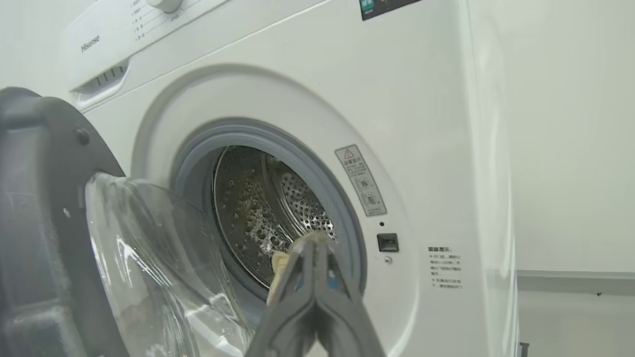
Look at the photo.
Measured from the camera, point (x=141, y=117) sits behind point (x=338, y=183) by 9.9 centimetres.
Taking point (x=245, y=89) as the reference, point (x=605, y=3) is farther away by 24.6 centimetres.
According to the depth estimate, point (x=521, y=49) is 71.2 centimetres from the camera.
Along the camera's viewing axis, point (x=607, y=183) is 72.1 centimetres out.
